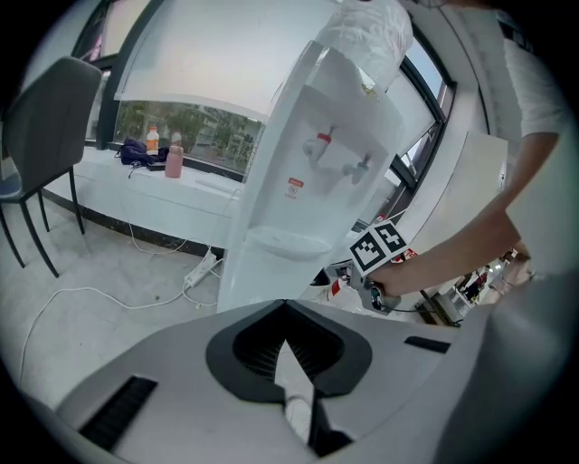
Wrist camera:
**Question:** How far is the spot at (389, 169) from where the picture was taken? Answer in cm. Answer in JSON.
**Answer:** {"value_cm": 101.9}

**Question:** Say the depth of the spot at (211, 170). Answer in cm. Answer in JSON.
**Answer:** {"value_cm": 72.1}

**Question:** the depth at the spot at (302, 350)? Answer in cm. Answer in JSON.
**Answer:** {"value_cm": 8.1}

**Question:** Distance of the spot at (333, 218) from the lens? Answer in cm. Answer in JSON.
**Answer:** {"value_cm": 35.8}

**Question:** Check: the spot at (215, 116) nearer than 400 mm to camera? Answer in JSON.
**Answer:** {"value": false}

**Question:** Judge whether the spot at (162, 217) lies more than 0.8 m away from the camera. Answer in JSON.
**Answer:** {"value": false}

